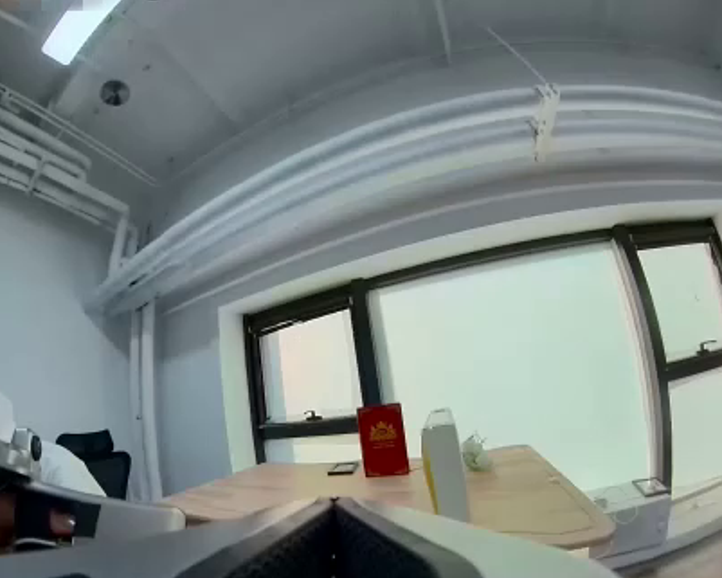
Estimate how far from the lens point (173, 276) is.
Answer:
158.8 cm.
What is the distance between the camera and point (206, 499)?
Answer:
It's about 70.3 cm away.
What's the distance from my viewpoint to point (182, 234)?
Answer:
Its depth is about 133.7 cm.
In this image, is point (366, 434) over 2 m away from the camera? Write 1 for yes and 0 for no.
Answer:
0
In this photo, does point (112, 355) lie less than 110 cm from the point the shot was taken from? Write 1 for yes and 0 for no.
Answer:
0
